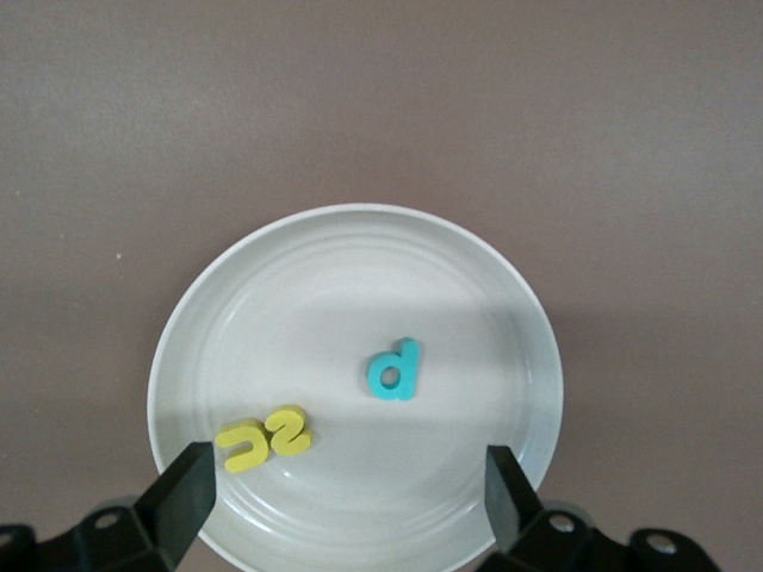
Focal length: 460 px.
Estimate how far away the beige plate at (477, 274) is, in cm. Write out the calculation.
Actual span ≈ 19.6 cm
Edges: (148, 387), (563, 387)
Apparent span = 563 - 148 = 415 px
Distance from the camera = focal length * actual span / apparent span = 460 * 19.6 / 415 = 21.7 cm
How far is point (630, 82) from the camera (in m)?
0.235
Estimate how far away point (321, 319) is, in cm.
23.3
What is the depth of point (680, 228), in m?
0.250
